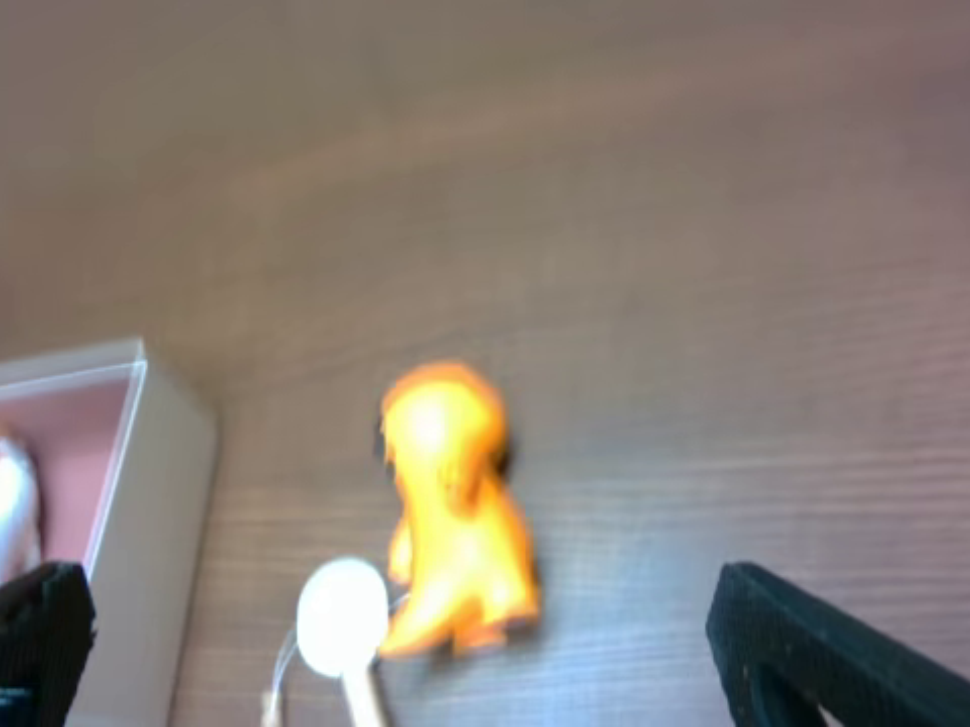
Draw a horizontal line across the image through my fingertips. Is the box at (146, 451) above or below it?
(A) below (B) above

B

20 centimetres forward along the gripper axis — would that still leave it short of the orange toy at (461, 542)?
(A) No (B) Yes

A

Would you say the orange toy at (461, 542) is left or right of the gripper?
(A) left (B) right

B

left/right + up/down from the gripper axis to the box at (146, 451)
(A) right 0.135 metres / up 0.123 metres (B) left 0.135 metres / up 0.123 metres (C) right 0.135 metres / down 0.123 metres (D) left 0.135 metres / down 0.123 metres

D

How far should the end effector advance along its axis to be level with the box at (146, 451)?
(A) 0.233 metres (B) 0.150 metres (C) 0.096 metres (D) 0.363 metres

A

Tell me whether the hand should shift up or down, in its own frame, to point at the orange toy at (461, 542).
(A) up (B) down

B

